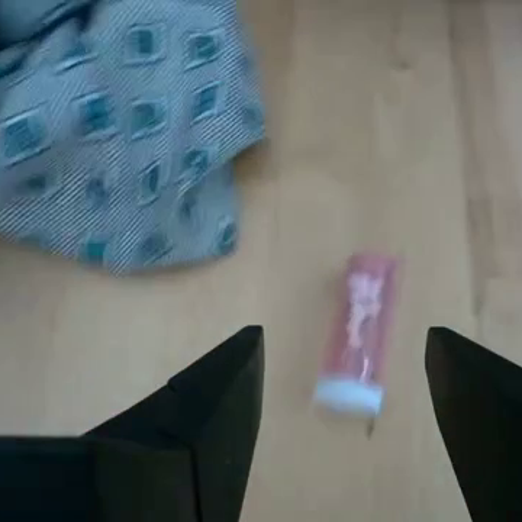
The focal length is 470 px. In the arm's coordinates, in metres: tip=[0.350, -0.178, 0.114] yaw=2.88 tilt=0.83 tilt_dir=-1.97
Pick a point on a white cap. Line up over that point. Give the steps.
White cap: at (348, 395)
Where the gripper would land: (287, 418)
Gap right in the image: about 0.021 m
Gap up in the image: about 0.004 m
Image right, in the arm's axes = (cos(yaw), sin(yaw)) = (cos(2.88), sin(2.88)) = (-0.966, 0.259)
Image up, in the arm's axes = (-sin(yaw), cos(yaw)) = (-0.259, -0.966)
Move = gap right * image right + gap up * image up = 0.021 * (-0.966, 0.259) + 0.004 * (-0.259, -0.966) = (-0.021, 0.002) m
Target = tip + move = (0.350, -0.178) + (-0.021, 0.002) = (0.329, -0.176) m
Distance to move = sqrt((-0.021)^2 + 0.002^2) = 0.021 m
Lined up before the move (within 0.02 m)? 0.021 >= 0.02, so no
